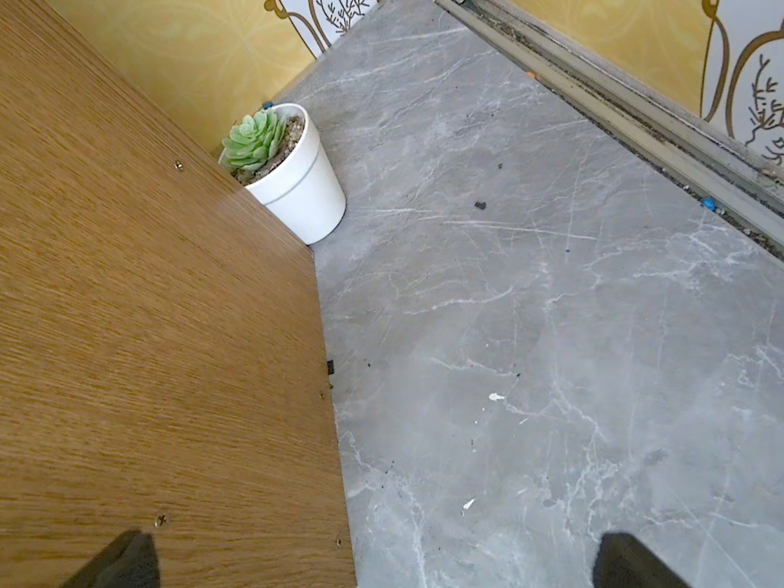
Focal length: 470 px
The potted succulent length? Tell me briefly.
Along its longest axis, the potted succulent measures 116 millimetres.
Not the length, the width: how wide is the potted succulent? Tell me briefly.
To fit around the potted succulent, the fingers should spread 70 millimetres.
